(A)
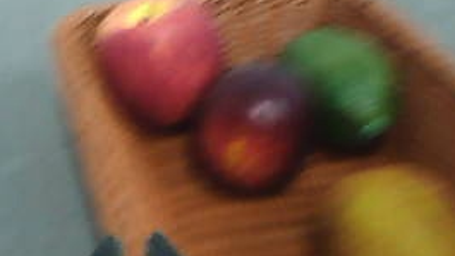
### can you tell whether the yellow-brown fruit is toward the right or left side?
right

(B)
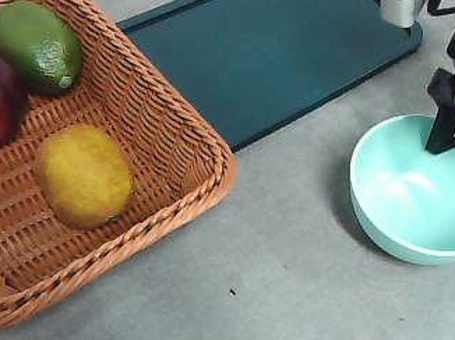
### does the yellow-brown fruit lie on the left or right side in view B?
left

